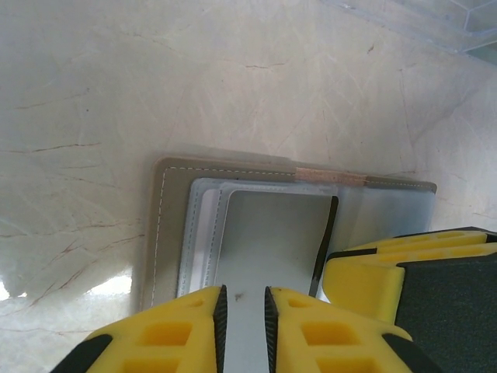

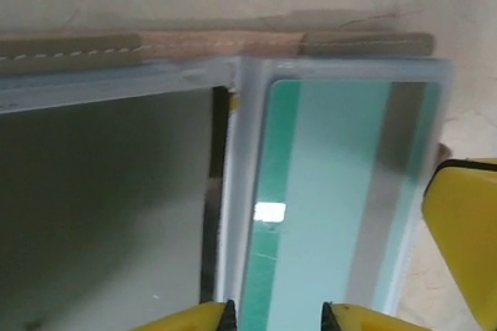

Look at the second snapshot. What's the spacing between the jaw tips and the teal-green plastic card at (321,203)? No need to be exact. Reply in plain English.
Approximately 5 cm.

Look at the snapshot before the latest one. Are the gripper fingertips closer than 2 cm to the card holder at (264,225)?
no

